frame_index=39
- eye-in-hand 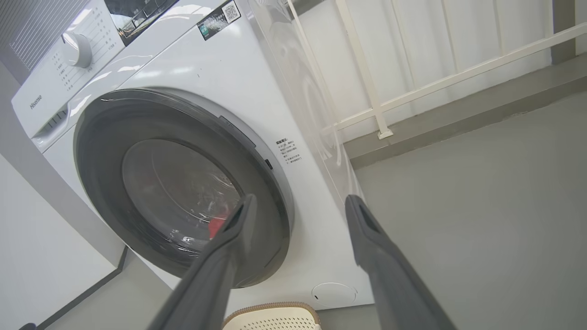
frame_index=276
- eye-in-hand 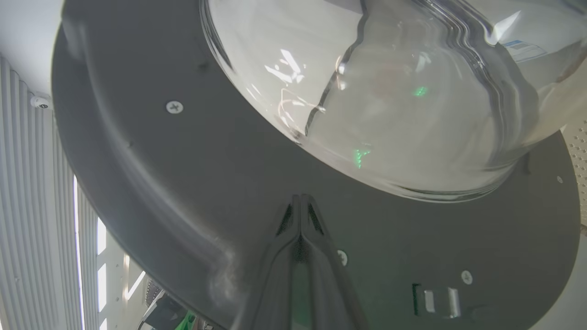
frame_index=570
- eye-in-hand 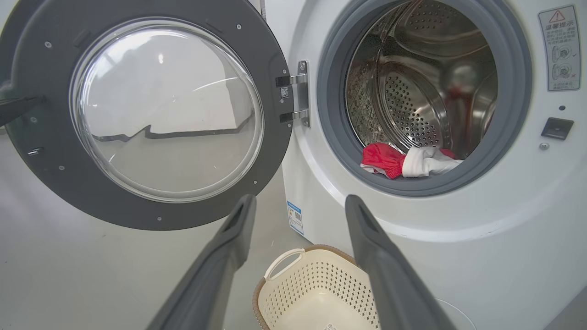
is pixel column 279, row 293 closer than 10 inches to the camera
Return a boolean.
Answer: false
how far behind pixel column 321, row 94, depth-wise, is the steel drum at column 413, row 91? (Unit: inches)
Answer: 8.0
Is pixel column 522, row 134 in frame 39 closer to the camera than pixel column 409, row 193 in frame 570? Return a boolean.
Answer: false
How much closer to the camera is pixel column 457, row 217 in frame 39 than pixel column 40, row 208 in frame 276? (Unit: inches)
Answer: 54.3
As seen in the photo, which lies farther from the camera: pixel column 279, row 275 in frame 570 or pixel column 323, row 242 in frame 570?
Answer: pixel column 323, row 242 in frame 570
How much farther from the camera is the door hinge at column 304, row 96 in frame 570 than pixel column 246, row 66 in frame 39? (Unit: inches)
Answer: 6.2
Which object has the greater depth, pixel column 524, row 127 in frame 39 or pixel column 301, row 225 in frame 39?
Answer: pixel column 524, row 127 in frame 39
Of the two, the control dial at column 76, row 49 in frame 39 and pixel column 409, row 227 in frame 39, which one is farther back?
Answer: pixel column 409, row 227 in frame 39
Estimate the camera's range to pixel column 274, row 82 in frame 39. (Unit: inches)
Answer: 13.3
